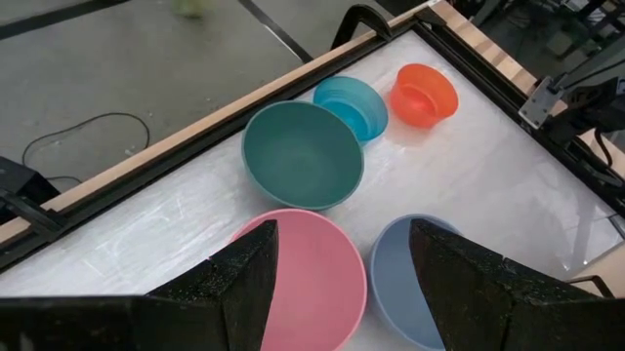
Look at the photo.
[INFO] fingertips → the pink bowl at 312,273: 10.9 in.
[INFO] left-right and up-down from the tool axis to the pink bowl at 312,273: Left 0.6 in, down 6.9 in.
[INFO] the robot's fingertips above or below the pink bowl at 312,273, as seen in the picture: Above.
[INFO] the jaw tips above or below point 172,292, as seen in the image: Above.
